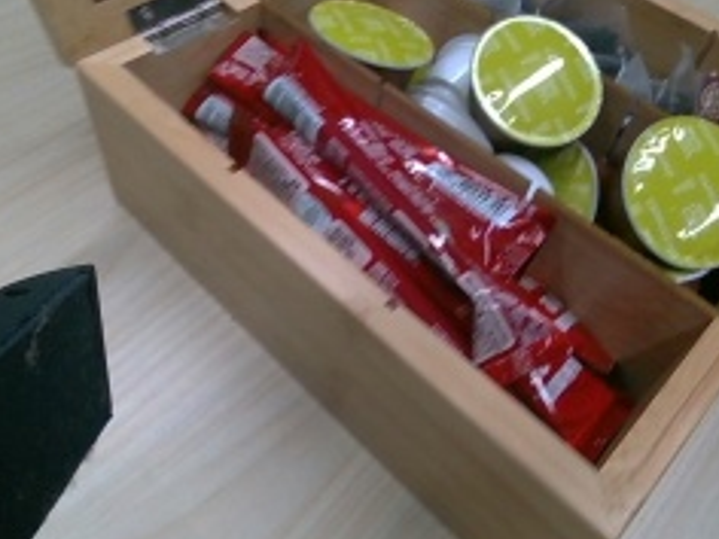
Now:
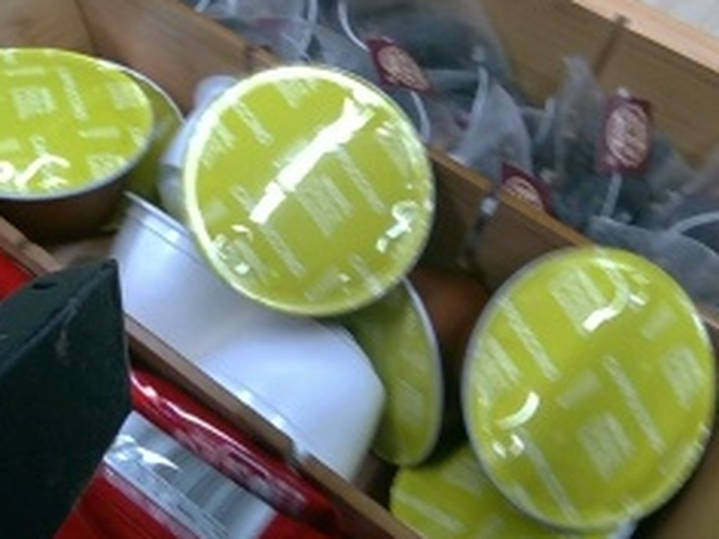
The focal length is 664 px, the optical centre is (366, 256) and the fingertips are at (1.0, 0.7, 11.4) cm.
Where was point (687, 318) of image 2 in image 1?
out of view
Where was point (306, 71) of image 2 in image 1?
[540, 20]
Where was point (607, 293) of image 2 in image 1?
[703, 141]
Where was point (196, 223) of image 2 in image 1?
[476, 85]
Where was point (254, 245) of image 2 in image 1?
[506, 102]
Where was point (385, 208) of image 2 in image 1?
[576, 98]
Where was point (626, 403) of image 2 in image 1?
[709, 201]
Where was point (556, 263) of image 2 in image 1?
[675, 120]
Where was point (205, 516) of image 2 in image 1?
[486, 206]
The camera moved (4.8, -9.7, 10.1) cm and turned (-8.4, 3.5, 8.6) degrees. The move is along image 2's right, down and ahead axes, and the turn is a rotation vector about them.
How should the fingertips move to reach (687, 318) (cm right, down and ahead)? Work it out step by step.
Match in image 1: out of view, so can't triangulate
Estimated depth ~ 13.1 cm
Right of the camera = (x - centre x) * depth / focal length = (687 - 366) * 13.1 / 664 = 6.3 cm
Down from the camera = (y - centre y) * depth / focal length = (318 - 256) * 13.1 / 664 = 1.2 cm
From the fingertips = (right, down, depth) - fingertips = (6.3, 1.2, 13.1) - (1.0, 0.7, 11.4) = (5.3, 0.5, 1.7) cm
Would closing now pinch that exact spot? no
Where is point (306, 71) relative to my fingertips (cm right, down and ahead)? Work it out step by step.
Match in image 1: (540, 20)
Lens distortion: small
With the camera's turn undone = (540, 20) rotated by (8.4, -3.5, -8.6) degrees = (461, -115)
Disparity in y = -115 - 71 = -186 px
Pixels from centre = -115 - 256 = -371 px
Depth = (focal length * move down - pixels from centre * move ahead) / disparity = (664 * (-9.7) - (-371) * 10.1) / (-186) = (-6440.8 - (-3747.1)) / (-186) = -2693.7 / (-186) = 14.5 cm
Right of the camera = (x - centre x) * depth / focal length = (306 - 366) * 14.5 / 664 = -1.3 cm
Down from the camera = (y - centre y) * depth / focal length = (71 - 256) * 14.5 / 664 = -4.0 cm
From the fingertips = (right, down, depth) - fingertips = (-1.3, -4.0, 14.5) - (1.0, 0.7, 11.4) = (-2.3, -4.7, 3.1) cm
Would closing now pinch that exact spot? no
